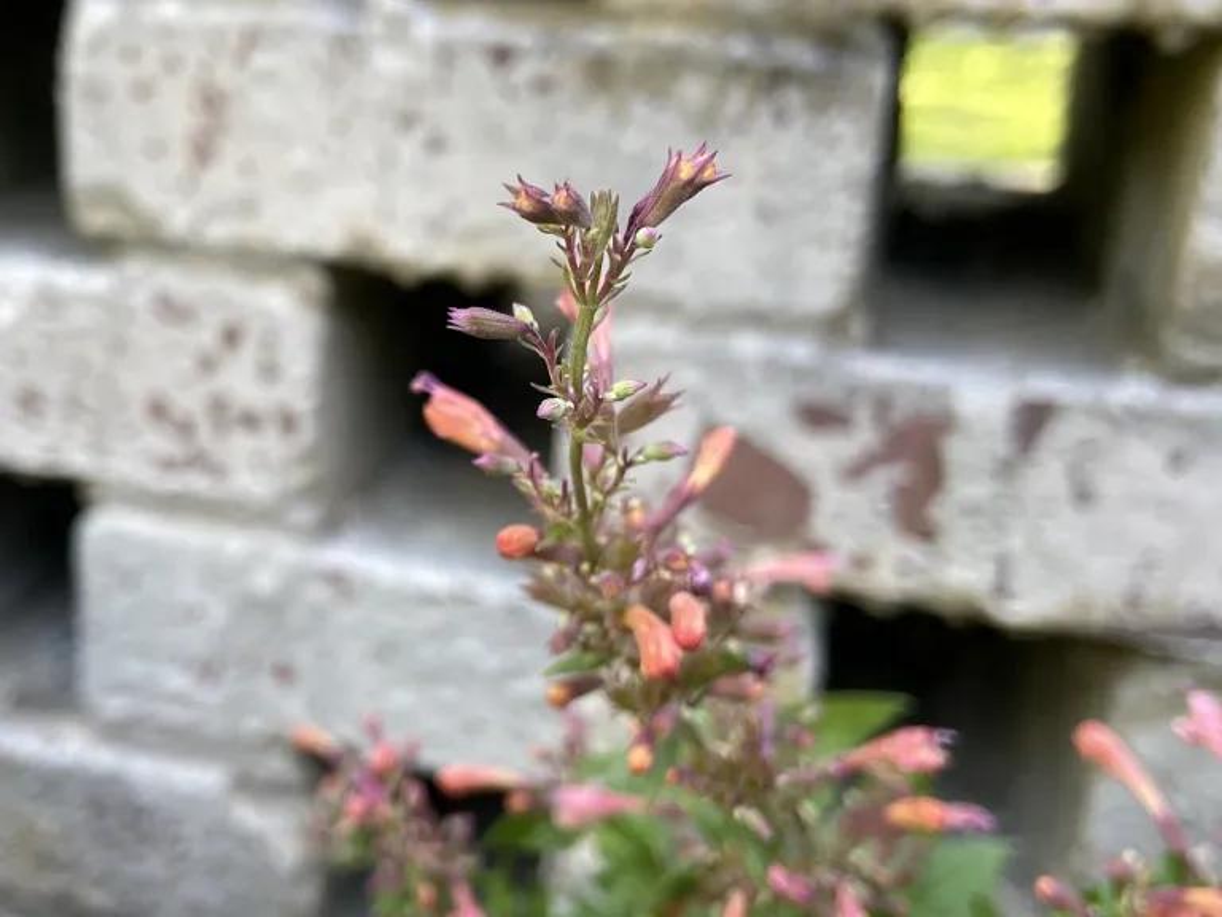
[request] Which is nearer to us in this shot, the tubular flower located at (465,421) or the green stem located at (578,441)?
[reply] the green stem
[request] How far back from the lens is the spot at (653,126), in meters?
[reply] 0.399 meters
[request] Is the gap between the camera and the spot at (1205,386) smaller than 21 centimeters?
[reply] no
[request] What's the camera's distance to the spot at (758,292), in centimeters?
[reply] 40.7 centimeters
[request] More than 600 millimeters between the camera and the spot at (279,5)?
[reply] no
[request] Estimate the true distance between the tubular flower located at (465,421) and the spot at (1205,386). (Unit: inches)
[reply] 7.0 inches
